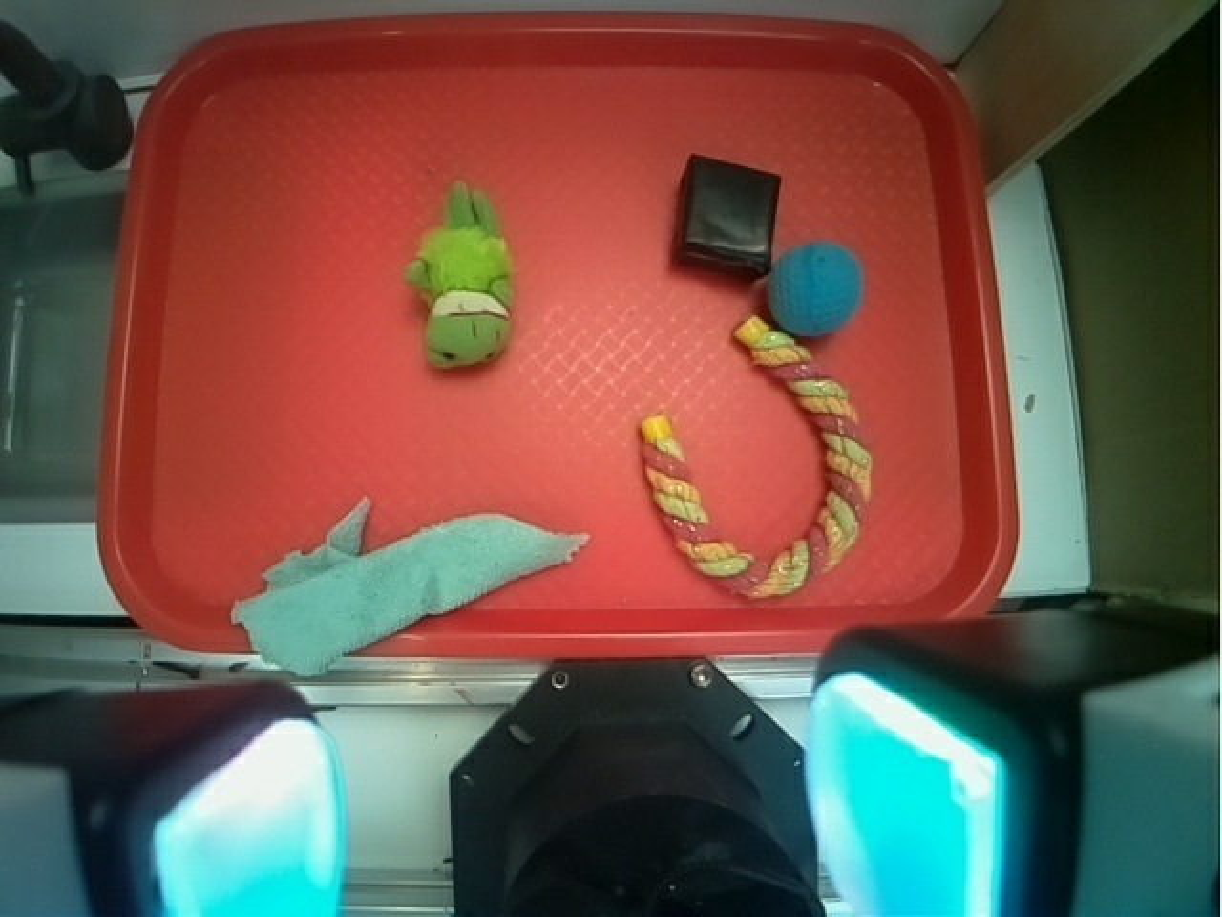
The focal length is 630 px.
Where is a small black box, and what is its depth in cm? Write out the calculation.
Pixel: (726, 214)
Edges: (720, 270), (733, 164)
Size in pixels = sqrt((733 - 720)^2 + (270 - 164)^2) = 107 px
Physical size: about 4.7 cm
Depth = focal length * physical size / size in pixels = 630 * 4.7 / 107 = 27.7 cm
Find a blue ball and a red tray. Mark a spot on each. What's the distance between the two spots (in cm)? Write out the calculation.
Blue ball: at (816, 287), depth: about 26.6 cm
Red tray: at (270, 518), depth: about 28.5 cm
Gap in the image plane: about 26.2 cm
Depth gap = 28.5 - 26.6 = 1.9 cm
Total distance = sqrt(gap in the image plane^2 + depth gap^2) = sqrt(26.2^2 + 1.9^2) = 26.3 cm
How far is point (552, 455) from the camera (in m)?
0.292
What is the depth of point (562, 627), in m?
0.274
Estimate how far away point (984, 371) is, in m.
0.286
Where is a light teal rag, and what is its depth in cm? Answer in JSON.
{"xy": [392, 591], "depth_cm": 26.7}
